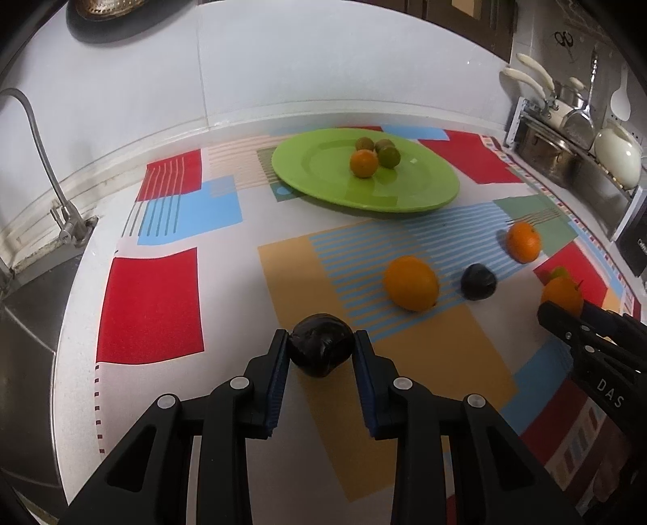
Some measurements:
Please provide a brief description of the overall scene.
The scene shows a kitchen surface covered with a colourful patterned cloth, on which a plate and several orange and dark round fruits are placed. A black gripper in the foreground holds a dark, shiny round item, and another black gripper is visible at the right. A sink lies to the left, while pots and utensils are kept on a rack in the background at the right.
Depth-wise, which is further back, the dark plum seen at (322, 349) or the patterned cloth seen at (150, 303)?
the patterned cloth
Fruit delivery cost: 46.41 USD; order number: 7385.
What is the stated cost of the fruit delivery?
46.41 USD
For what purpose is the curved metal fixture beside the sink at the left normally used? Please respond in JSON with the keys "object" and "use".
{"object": "faucet", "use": "dispensing water"}
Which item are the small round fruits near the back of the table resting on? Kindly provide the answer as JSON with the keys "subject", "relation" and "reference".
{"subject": "small round fruits", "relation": "on", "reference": "green plate"}
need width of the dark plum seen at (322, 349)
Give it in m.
0.03 m
